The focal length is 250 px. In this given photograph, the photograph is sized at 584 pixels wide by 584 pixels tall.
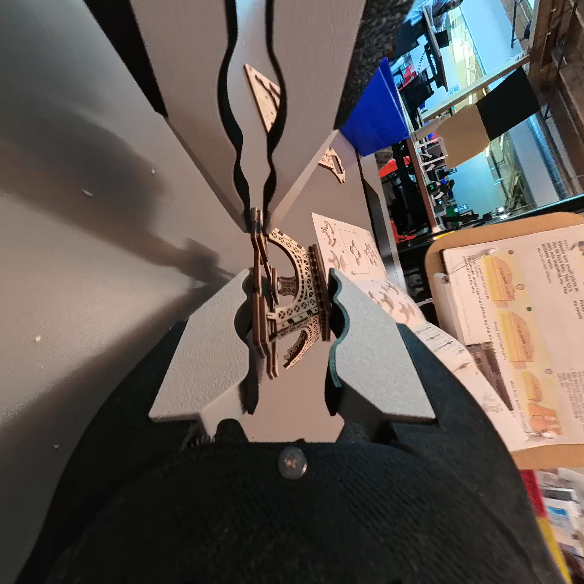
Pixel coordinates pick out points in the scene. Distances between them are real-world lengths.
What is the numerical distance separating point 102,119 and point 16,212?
0.073 meters

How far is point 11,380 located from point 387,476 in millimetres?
127

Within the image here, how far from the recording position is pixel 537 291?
0.354m

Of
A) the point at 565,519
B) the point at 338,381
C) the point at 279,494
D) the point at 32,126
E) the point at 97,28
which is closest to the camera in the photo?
the point at 279,494

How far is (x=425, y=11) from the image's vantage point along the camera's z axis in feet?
10.476

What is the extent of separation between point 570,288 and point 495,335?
4.80 inches

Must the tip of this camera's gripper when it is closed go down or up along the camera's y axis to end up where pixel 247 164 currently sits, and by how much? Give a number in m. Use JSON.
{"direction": "up", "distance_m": 0.105}

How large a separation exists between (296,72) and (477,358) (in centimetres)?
38.6

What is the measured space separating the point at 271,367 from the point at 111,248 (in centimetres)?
10.5

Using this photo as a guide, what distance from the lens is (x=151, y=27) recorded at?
6.9 cm

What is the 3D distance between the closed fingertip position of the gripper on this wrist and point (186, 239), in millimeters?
72

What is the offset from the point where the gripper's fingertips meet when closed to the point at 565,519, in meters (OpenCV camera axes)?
(1.523, 1.283, 1.213)

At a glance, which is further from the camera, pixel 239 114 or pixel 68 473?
pixel 239 114

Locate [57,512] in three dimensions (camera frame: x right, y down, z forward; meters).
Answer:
(-0.044, 0.041, 0.046)

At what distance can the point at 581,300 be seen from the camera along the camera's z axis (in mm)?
343

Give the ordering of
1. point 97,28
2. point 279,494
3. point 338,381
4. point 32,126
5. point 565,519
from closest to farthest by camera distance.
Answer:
point 279,494, point 338,381, point 32,126, point 97,28, point 565,519

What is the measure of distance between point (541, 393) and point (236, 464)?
46.5cm

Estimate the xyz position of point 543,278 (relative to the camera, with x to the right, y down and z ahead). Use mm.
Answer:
(365, -20, 356)

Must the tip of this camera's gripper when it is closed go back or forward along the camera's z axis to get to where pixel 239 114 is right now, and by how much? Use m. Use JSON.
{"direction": "forward", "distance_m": 0.086}

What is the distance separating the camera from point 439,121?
2.056 m

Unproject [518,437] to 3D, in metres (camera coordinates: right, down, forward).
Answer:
(0.267, 0.171, 0.288)

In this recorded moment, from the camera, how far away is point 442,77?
3.925 meters

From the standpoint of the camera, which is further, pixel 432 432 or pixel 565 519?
pixel 565 519

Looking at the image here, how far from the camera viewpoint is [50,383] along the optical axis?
0.097 metres

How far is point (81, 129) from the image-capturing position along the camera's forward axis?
0.417 ft

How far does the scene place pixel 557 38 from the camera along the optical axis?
4.851m

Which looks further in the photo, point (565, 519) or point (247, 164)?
point (565, 519)
